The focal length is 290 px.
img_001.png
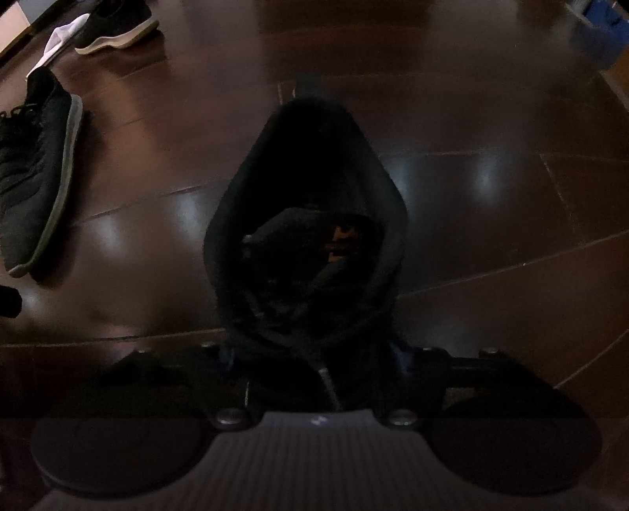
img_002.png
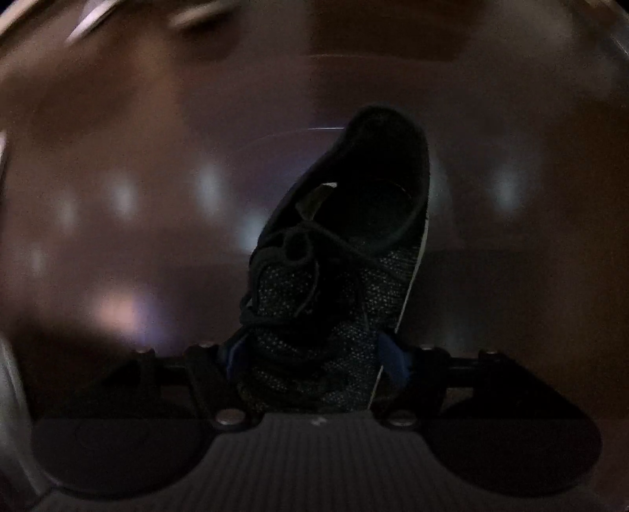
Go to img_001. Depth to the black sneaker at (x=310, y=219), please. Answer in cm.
10.3 centimeters

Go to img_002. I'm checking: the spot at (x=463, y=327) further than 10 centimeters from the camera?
yes

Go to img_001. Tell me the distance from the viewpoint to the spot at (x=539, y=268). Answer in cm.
20.9 centimeters

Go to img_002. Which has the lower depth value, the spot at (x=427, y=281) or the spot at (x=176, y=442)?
the spot at (x=176, y=442)

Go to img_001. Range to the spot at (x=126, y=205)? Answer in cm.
22.6 centimeters

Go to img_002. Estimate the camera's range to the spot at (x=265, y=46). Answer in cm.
26.9 centimeters

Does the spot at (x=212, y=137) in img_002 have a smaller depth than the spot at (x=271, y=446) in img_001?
no

